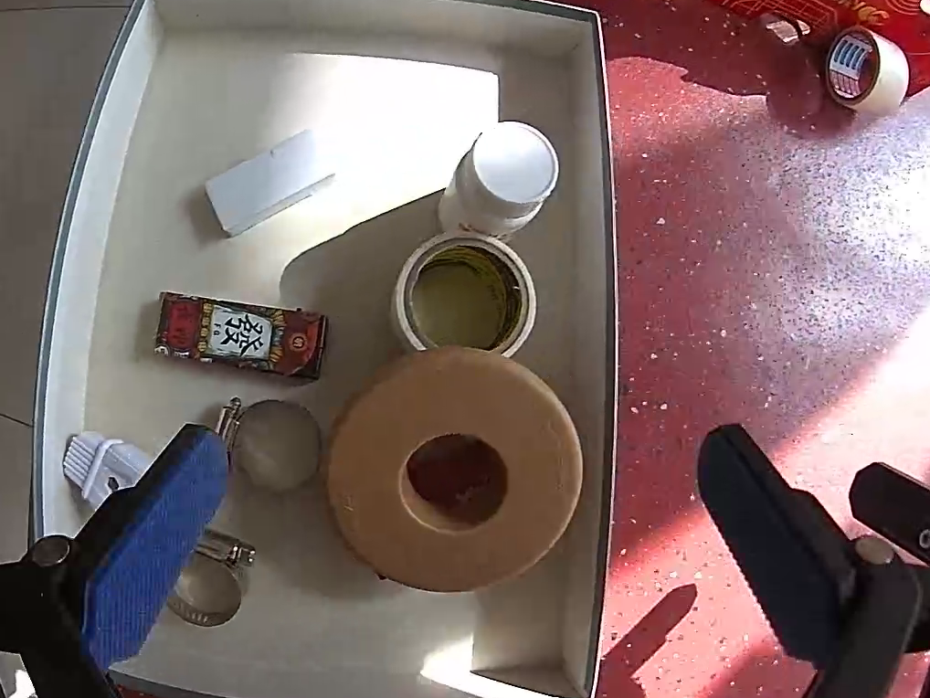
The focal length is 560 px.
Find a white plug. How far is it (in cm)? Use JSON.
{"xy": [97, 465], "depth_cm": 16.7}
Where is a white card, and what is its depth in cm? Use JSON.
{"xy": [270, 195], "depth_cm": 20.7}
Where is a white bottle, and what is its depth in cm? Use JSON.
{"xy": [503, 177], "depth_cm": 17.2}
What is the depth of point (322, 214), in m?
0.219
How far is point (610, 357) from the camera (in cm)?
19.4
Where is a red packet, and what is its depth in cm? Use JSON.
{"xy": [243, 337], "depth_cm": 19.1}
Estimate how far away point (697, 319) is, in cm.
23.8
